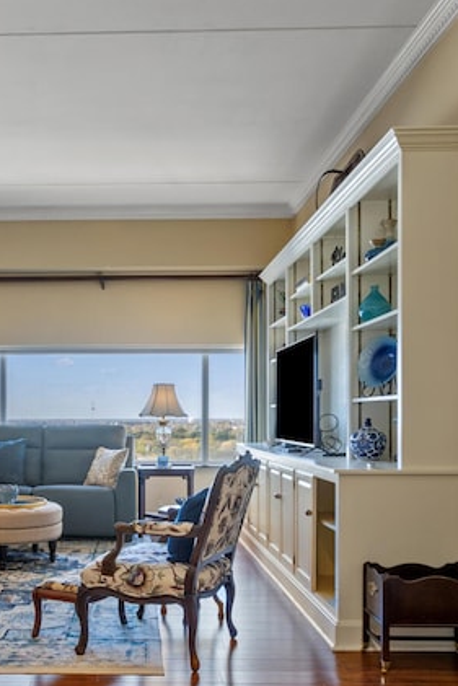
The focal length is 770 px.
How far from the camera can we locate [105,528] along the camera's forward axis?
21.1 ft

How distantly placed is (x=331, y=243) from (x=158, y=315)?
2431 mm

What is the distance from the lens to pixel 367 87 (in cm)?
479

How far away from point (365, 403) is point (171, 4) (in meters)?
2.42

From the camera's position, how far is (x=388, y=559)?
12.4ft

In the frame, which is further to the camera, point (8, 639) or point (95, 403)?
point (95, 403)

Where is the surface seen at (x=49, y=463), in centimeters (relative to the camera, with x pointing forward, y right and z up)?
(695, -169, -114)

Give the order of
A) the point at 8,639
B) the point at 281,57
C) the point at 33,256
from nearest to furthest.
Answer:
the point at 8,639
the point at 281,57
the point at 33,256

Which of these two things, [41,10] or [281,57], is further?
[281,57]

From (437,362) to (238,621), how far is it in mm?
1766

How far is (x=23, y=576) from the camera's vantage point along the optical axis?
5004mm

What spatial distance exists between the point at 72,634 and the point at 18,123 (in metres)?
3.23

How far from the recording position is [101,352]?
25.1ft

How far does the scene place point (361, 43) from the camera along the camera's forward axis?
4206 mm

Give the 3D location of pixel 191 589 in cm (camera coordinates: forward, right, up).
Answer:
(348, -18, -115)

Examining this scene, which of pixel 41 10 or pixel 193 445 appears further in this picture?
pixel 193 445

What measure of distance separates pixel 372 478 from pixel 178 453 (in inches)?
163

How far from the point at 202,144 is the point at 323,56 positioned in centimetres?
145

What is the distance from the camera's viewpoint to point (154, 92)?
4626 millimetres

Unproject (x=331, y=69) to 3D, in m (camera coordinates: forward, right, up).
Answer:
(4.50, 0.54, 1.50)

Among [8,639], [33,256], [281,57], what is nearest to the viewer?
[8,639]

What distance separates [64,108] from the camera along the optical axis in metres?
4.79

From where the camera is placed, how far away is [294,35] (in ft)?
13.3
